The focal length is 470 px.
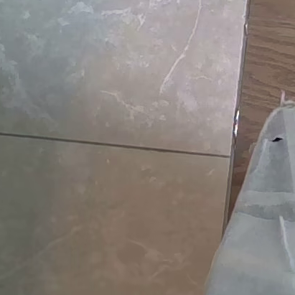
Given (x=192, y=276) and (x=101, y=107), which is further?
(x=101, y=107)

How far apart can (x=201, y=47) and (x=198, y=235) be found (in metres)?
0.249

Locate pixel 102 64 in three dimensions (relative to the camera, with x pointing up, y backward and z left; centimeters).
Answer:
(11.1, -64.8, 5.5)

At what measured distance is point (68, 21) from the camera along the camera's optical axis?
66.4 cm

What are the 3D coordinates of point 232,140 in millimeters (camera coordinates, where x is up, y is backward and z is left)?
(8, -602, -113)

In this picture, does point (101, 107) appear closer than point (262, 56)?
No

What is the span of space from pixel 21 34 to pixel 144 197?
279 mm

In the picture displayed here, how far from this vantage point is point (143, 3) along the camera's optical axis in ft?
2.115

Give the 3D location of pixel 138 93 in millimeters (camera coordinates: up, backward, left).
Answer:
(72, -634, 8)

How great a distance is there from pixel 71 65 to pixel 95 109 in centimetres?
6.9

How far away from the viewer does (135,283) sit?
611 mm

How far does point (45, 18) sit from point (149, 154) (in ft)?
0.772

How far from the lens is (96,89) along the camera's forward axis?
2.121ft

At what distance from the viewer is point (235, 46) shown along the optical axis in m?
0.612

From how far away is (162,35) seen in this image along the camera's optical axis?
63.5 centimetres

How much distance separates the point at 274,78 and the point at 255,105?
45 mm

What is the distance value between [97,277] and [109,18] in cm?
34.3

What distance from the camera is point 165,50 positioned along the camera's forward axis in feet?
2.073

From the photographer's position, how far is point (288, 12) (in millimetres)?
599

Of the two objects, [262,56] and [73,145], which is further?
[73,145]

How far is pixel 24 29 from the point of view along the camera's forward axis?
0.677 meters
